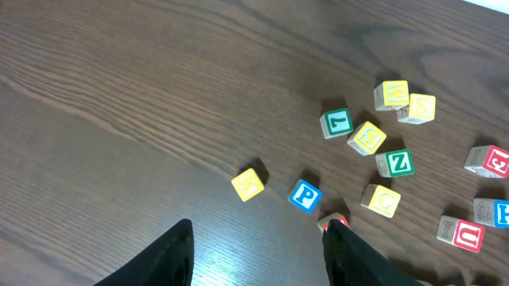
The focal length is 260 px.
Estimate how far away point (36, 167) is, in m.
0.362
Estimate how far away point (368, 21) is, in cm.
36.0
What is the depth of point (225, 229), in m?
0.338
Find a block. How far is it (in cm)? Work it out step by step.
Pixel: (367, 139)
Endpoints: (355, 130), (378, 147)
Apparent size = sqrt((378 - 355)^2 + (147 - 130)^2) = 29 px
Physical size: about 3.4 cm
Distance from the camera = focal length * physical size / apparent size = 260 * 3.4 / 29 = 30.5 cm
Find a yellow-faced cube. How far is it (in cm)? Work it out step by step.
Pixel: (248, 185)
Endpoints: (237, 191), (259, 177)
Apparent size = sqrt((259 - 237)^2 + (191 - 177)^2) = 26 px
Physical size: about 3.1 cm
Distance from the camera = focal length * physical size / apparent size = 260 * 3.1 / 26 = 31.0 cm
